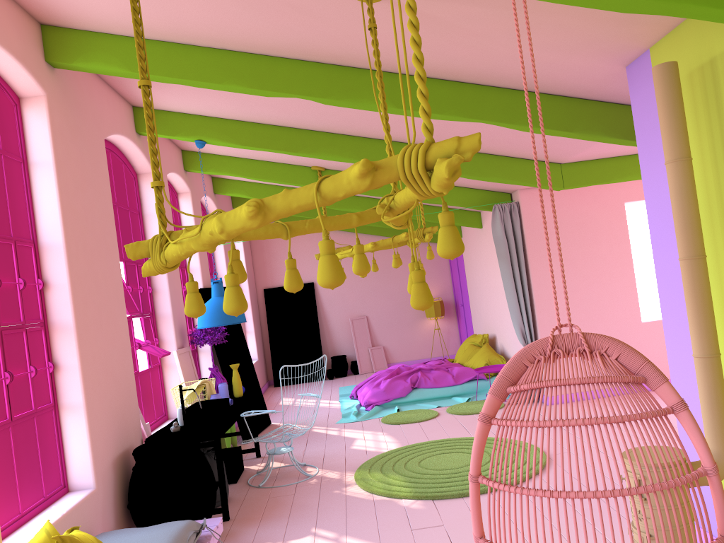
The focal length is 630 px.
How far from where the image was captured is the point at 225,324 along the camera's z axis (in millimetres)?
6458

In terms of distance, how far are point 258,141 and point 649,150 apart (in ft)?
13.3

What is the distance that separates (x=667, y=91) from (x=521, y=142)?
2963 millimetres

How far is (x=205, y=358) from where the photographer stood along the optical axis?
8892 mm

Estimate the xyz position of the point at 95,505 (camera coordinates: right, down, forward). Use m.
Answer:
(-1.90, 1.61, 4.47)

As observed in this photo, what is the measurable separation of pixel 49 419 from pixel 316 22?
3.27 metres

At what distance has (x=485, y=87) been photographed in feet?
15.5

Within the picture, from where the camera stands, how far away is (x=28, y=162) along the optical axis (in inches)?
180

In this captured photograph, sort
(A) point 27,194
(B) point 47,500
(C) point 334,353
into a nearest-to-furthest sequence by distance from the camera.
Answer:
(B) point 47,500 < (A) point 27,194 < (C) point 334,353

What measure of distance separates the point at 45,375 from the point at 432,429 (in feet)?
15.9

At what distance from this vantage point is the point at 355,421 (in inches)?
355

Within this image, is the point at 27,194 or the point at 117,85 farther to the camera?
the point at 117,85

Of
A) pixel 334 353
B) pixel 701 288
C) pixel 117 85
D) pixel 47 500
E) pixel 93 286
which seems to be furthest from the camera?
pixel 334 353

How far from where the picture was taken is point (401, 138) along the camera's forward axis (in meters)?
6.57

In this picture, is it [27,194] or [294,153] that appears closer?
[27,194]

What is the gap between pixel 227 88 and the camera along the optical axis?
471cm

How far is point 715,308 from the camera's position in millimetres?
3448

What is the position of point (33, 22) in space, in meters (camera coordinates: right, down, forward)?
(-2.36, -1.85, 4.51)

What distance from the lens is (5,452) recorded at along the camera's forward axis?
12.5 ft

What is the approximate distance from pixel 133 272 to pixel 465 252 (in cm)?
742

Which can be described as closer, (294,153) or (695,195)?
(695,195)

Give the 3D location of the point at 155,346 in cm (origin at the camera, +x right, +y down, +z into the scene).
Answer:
(-222, 72, 673)

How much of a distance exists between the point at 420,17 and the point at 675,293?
2280 mm
